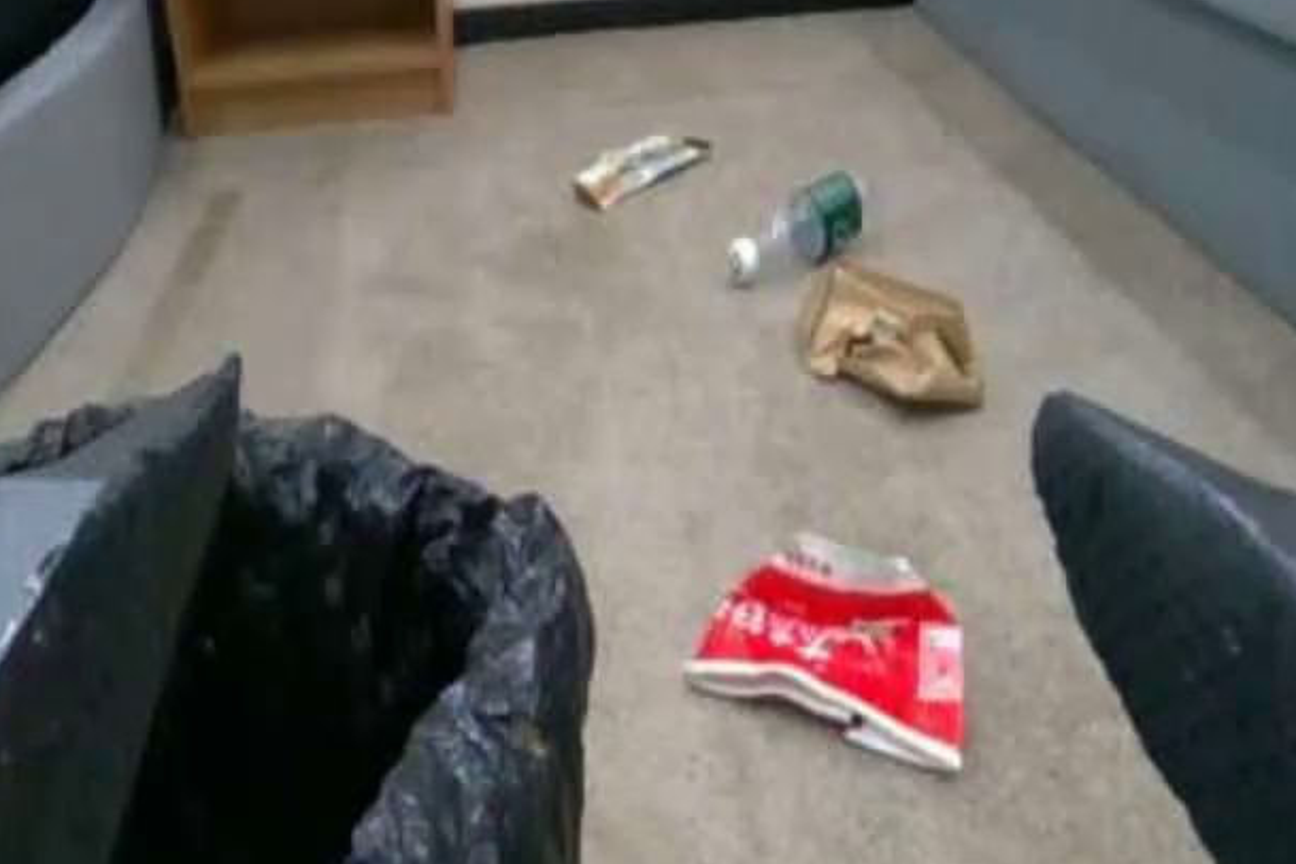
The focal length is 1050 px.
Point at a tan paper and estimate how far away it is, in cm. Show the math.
Position in the image: (877, 333)
Edges: (803, 308), (979, 365)
Size in pixels = sqrt((979 - 803)^2 + (365 - 308)^2) = 185 px
True size: about 15.7 cm
Distance = focal length * true size / size in pixels = 1050 * 15.7 / 185 = 89.1 cm
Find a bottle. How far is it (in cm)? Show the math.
Position in the image: (813, 226)
Edges: (730, 275), (861, 196)
Size in pixels = sqrt((861 - 730)^2 + (275 - 196)^2) = 153 px
True size: about 15.8 cm
Distance = focal length * true size / size in pixels = 1050 * 15.8 / 153 = 108.4 cm
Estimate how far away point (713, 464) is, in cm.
84.6
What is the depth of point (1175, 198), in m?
1.110
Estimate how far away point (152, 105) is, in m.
1.405
